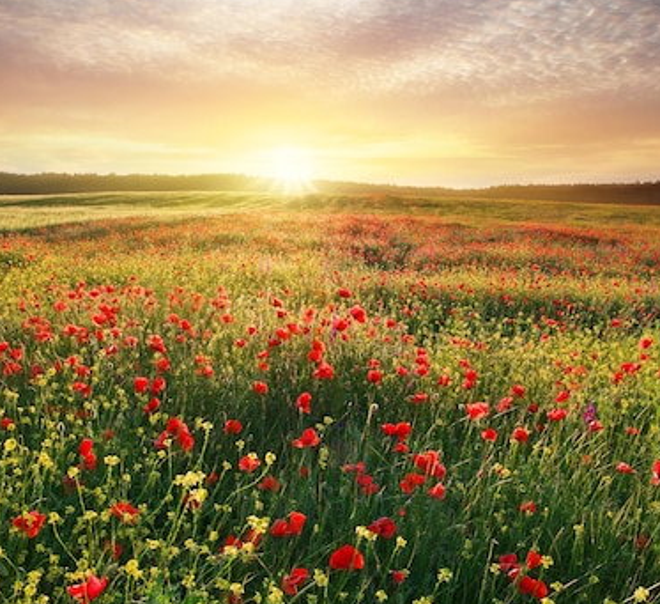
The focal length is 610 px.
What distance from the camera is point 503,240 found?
20321mm

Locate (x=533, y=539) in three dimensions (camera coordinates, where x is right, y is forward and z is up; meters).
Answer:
(0.98, 3.15, -1.14)

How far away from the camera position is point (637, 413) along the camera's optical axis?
488cm

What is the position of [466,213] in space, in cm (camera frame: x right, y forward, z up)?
(816, 3740, 543)

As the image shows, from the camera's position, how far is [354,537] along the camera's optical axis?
2988 mm

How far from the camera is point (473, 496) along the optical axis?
10.8 feet

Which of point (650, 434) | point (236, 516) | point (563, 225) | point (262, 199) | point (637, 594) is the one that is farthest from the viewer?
point (262, 199)

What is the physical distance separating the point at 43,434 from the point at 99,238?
15063 millimetres

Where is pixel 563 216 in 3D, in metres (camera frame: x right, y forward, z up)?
(14.21, 38.31, 5.30)

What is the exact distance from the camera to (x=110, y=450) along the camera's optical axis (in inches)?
136

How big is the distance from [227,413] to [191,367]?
1.80ft

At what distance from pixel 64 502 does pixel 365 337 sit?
313 centimetres

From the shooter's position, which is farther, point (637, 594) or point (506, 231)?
point (506, 231)

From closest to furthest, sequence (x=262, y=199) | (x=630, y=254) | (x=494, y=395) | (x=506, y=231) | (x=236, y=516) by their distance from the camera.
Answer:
(x=236, y=516), (x=494, y=395), (x=630, y=254), (x=506, y=231), (x=262, y=199)

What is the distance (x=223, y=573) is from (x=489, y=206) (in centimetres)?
4238

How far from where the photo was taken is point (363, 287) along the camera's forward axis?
9.45 metres

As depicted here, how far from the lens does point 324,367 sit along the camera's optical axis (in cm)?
382

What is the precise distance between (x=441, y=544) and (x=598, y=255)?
16005mm

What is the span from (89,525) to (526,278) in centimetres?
1006

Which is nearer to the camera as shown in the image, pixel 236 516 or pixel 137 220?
pixel 236 516

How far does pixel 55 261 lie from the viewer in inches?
427

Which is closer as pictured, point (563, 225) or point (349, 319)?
point (349, 319)

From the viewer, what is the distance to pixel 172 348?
5.05 metres
